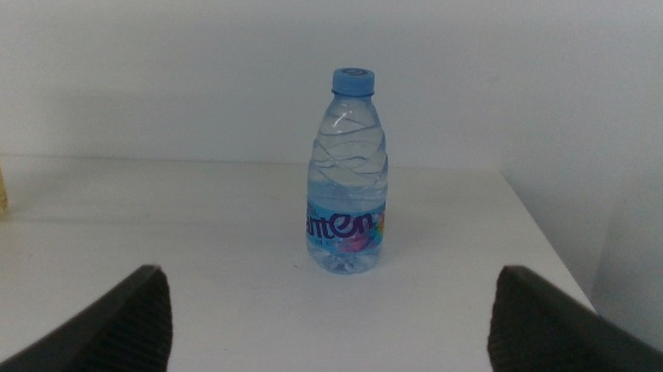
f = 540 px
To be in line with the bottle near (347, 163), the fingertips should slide 2.4 centimetres to the right.
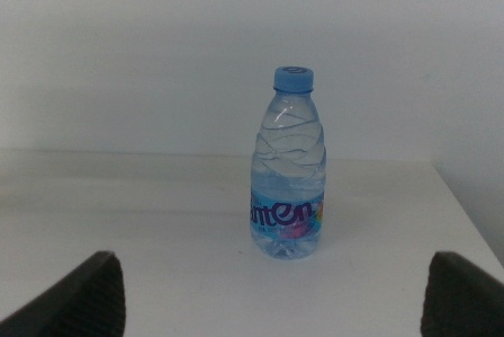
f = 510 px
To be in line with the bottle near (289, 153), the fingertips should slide 2.4 centimetres to the right.
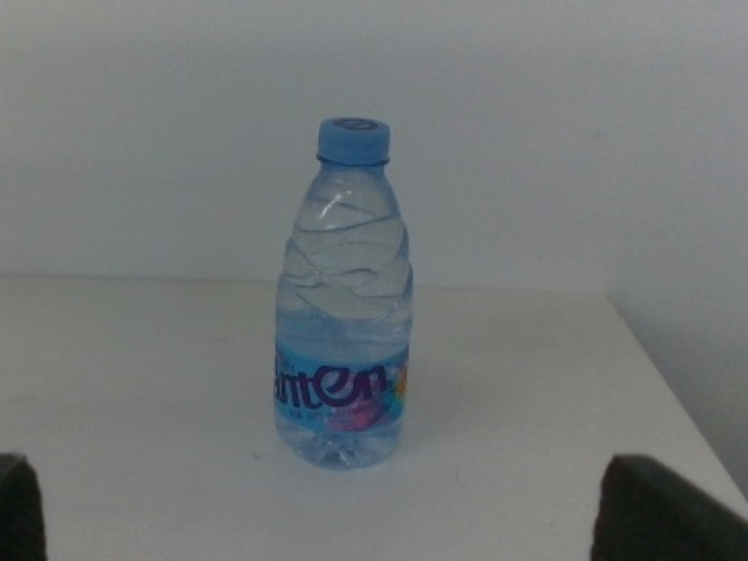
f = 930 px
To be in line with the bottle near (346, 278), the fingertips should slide 2.4 centimetres to the right.
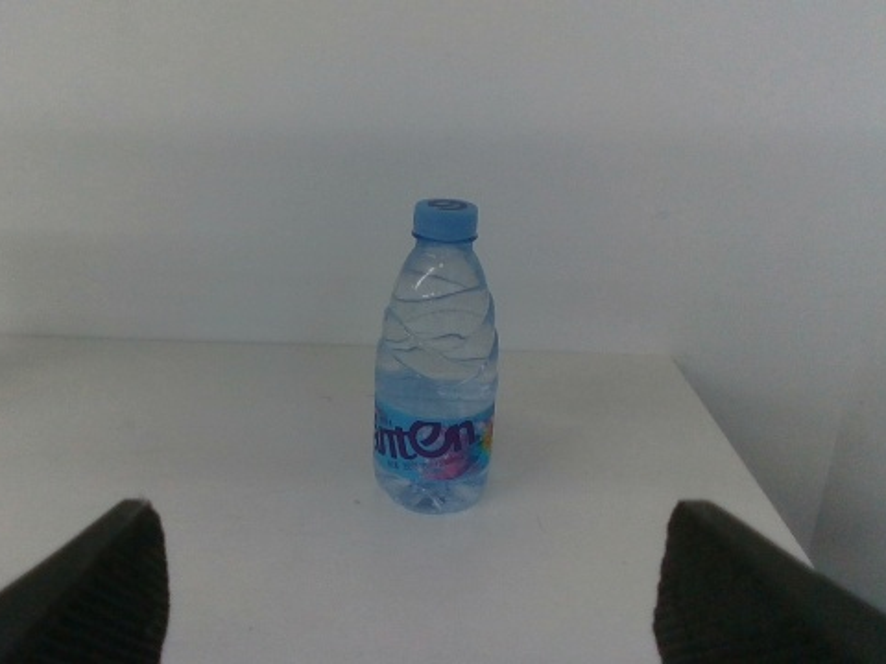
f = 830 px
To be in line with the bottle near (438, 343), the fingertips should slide 2.4 centimetres to the right.
